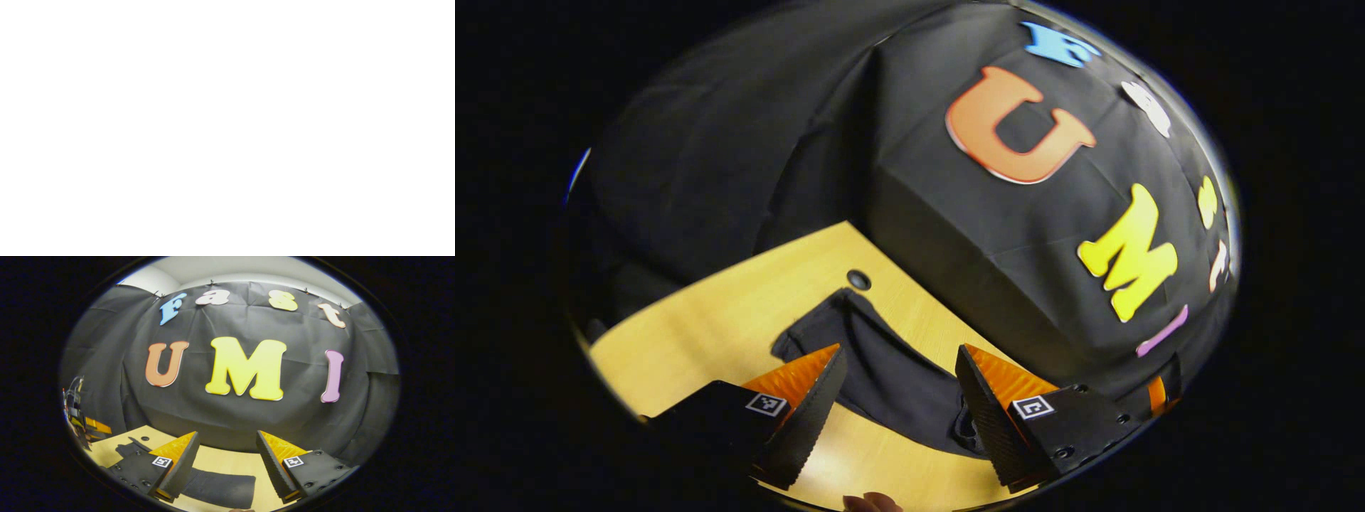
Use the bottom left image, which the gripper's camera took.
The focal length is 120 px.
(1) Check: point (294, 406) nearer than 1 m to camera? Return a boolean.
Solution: True
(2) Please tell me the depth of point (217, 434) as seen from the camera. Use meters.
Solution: About 0.586 m.
